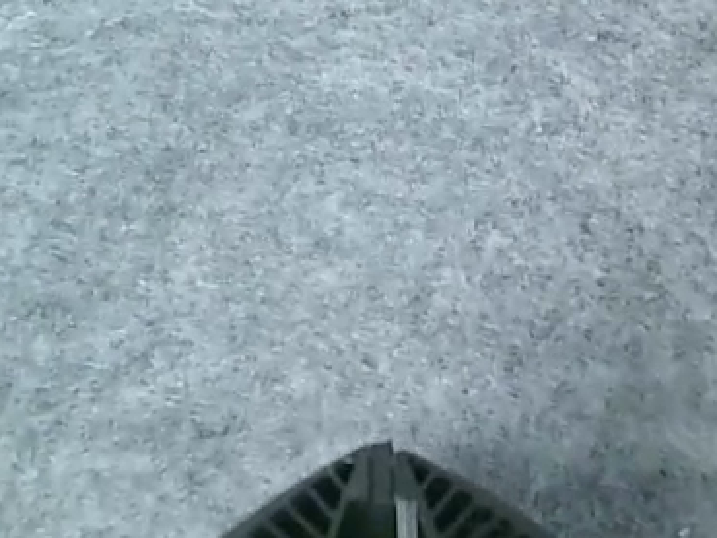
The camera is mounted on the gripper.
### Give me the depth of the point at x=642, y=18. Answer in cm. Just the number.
24.4

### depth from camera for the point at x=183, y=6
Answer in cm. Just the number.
23.8

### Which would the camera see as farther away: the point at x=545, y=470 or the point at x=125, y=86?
point at x=125, y=86

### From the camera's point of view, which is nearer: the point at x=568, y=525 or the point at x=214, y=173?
point at x=568, y=525

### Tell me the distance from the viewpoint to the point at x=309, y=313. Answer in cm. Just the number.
19.6

